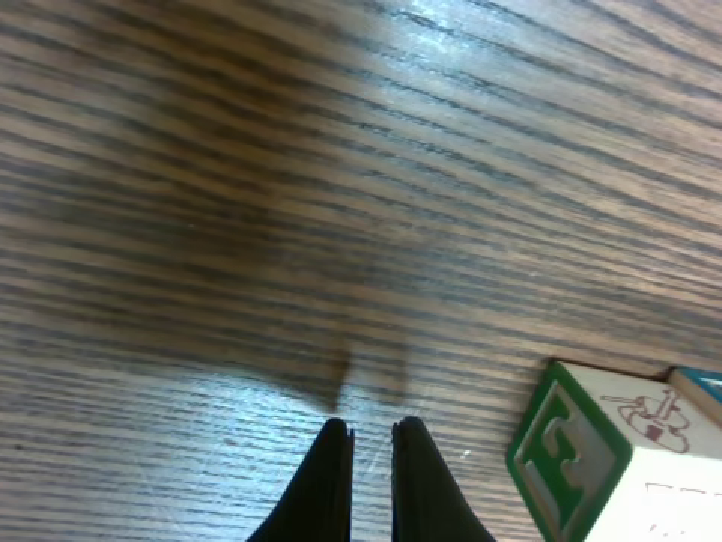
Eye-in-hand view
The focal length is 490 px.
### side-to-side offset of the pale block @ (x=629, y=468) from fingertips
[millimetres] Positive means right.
45

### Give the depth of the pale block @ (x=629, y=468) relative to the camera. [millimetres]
81

